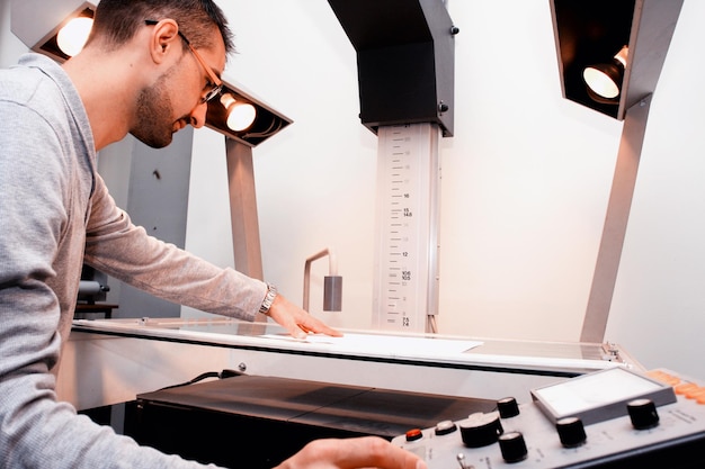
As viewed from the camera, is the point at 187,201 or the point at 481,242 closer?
the point at 481,242

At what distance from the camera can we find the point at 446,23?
4.44ft

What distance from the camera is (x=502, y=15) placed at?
156 cm

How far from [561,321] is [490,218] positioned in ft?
1.16

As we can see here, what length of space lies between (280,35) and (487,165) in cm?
99

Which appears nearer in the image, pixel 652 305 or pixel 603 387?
pixel 603 387

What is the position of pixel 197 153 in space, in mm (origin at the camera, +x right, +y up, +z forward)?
(-655, 343, 2084)

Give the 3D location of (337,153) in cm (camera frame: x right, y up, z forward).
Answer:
(-5, 29, 176)

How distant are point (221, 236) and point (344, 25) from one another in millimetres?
1066

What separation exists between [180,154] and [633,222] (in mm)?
1747

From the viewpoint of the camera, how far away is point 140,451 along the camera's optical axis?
389mm

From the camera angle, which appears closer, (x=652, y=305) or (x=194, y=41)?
(x=194, y=41)

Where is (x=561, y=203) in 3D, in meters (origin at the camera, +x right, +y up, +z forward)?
(0.60, 0.09, 1.42)

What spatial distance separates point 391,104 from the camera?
128cm

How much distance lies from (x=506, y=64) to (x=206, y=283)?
1.13 m

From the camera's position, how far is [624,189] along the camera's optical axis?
1084 millimetres

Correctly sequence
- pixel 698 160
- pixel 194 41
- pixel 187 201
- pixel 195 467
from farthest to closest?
pixel 187 201 → pixel 698 160 → pixel 194 41 → pixel 195 467

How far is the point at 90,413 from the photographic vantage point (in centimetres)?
109

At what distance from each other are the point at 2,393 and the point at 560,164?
140 cm

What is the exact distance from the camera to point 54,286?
0.64 metres

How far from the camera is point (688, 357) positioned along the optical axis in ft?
4.01

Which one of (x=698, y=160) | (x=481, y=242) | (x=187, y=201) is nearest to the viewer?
(x=698, y=160)

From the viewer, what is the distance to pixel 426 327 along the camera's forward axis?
1.28m
